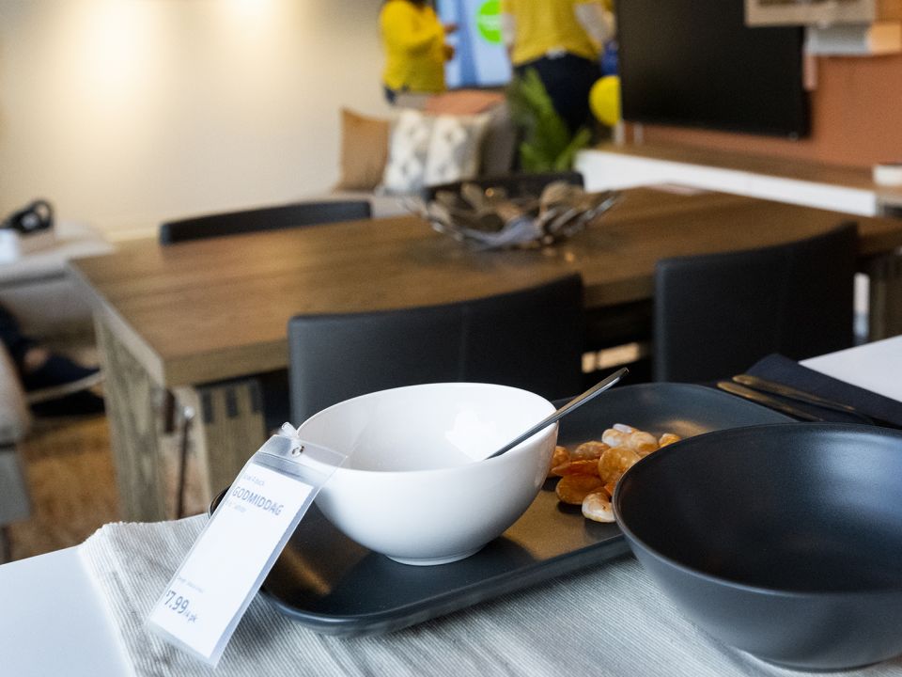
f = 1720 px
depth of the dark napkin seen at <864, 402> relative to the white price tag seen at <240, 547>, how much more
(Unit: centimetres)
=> About 22.6cm
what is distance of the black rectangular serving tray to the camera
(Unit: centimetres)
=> About 75.1cm
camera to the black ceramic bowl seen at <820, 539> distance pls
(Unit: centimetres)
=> About 74.5cm
